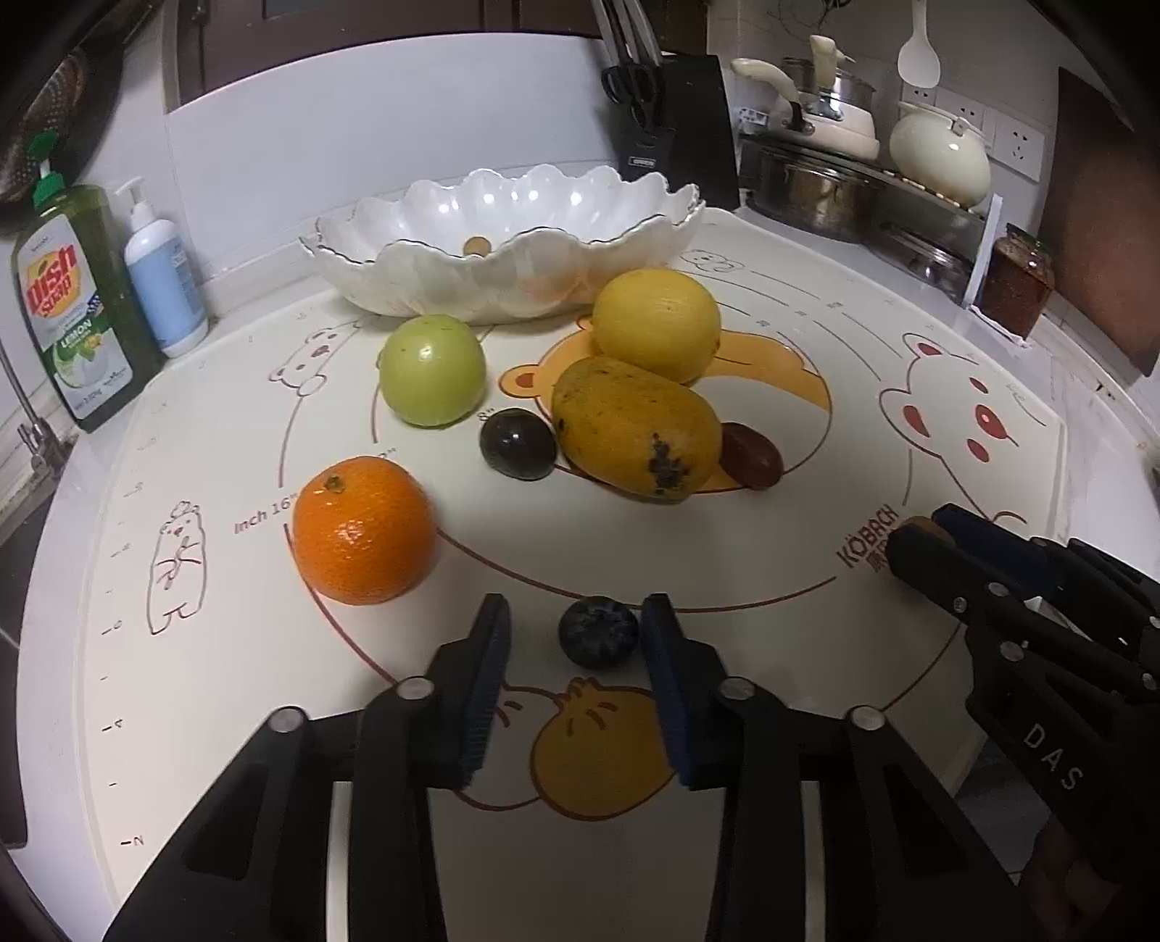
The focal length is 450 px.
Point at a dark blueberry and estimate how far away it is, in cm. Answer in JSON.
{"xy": [598, 629], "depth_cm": 11.3}
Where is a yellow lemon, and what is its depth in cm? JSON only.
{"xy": [654, 319], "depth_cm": 17.6}
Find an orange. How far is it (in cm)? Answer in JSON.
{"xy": [364, 521], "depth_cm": 11.3}
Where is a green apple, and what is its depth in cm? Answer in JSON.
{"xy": [433, 367], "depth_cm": 16.7}
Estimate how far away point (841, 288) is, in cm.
33.2
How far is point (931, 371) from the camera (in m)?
0.240
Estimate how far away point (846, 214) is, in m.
0.448
